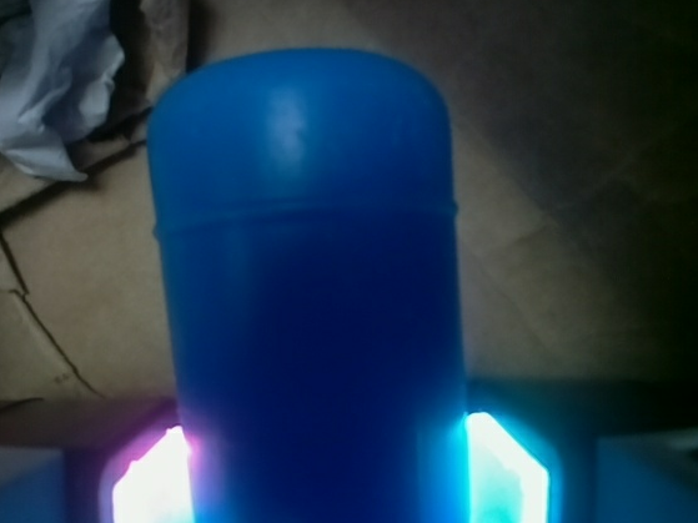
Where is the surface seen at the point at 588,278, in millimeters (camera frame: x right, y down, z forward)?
(33, 2, 57)

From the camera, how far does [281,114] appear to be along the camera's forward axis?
0.031m

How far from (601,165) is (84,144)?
0.238ft

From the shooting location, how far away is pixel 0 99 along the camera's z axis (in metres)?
0.049

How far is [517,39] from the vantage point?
56 millimetres

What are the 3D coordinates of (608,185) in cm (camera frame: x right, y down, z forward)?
(3.5, -1.0, 5.7)

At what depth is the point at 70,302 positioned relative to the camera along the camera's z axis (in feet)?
0.183

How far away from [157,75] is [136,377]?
4.3cm

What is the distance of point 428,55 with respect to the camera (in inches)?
2.19

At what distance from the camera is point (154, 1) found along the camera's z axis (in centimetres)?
4.8

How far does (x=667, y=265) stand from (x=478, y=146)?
0.103 feet

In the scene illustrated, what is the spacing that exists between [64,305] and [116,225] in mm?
14

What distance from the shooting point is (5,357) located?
2.19 inches

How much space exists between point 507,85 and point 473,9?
0.44 inches

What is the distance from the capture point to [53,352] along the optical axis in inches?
2.20

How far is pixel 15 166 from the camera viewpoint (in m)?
0.054

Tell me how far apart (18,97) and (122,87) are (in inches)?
0.55

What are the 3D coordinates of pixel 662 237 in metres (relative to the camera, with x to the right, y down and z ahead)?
(0.044, -0.003, 0.058)
